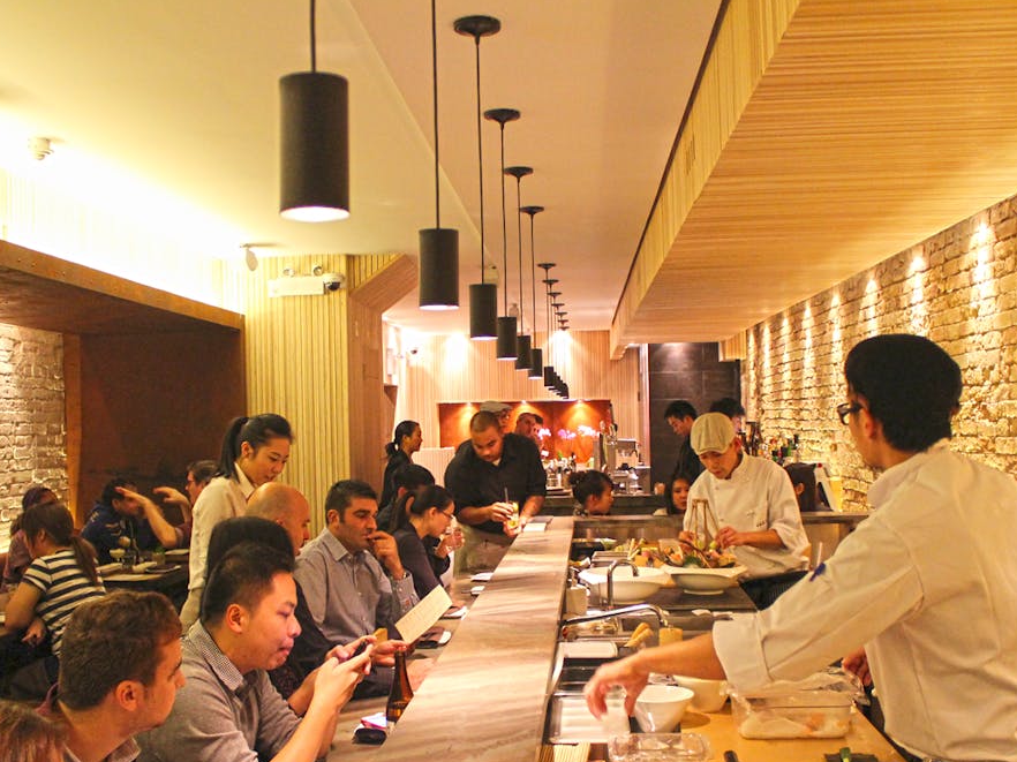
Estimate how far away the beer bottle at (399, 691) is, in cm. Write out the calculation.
Edge pixels: (403, 651), (392, 722)
Real size ≈ 20.1 cm
Size in pixels = √((403 − 392)² + (722 − 651)²) = 72 px
Focal length ≈ 1060 px
Depth = focal length × real size ÷ size in pixels = 1060 × 20.1 ÷ 72 = 295.9 cm
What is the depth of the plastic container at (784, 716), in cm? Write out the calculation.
Edge pixels: (733, 715), (853, 712)
Real size ≈ 28.4 cm
Size in pixels = √((853 − 733)² + (715 − 712)²) = 120 px
Depth = focal length × real size ÷ size in pixels = 1060 × 28.4 ÷ 120 = 250.9 cm
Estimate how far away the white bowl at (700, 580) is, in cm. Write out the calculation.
Edge pixels: (666, 572), (742, 573)
Real size ≈ 30.1 cm
Size in pixels = √((742 − 666)² + (573 − 572)²) = 76 px
Depth = focal length × real size ÷ size in pixels = 1060 × 30.1 ÷ 76 = 419.8 cm
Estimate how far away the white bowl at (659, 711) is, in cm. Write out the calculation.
Edge pixels: (634, 704), (690, 704)
Real size ≈ 12.9 cm
Size in pixels = 690 − 634 = 56 px
Depth = focal length × real size ÷ size in pixels = 1060 × 12.9 ÷ 56 = 244.2 cm
